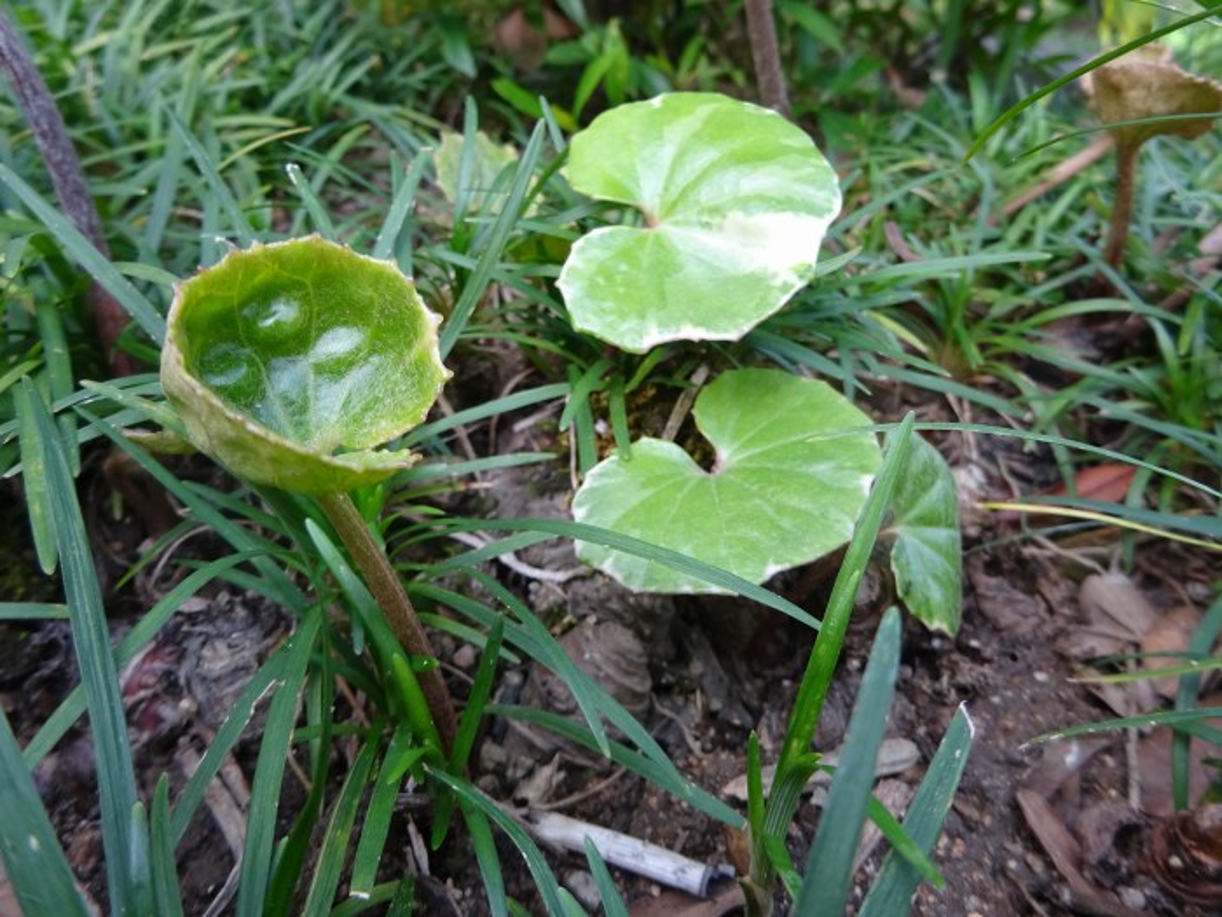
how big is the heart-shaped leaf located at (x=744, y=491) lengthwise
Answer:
Approx. 0.09 m.
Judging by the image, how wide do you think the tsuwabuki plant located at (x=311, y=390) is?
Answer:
Approx. 0.06 m.
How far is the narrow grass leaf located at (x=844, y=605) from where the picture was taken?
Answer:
Approx. 0.23 m.
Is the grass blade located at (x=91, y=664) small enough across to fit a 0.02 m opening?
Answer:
Yes.
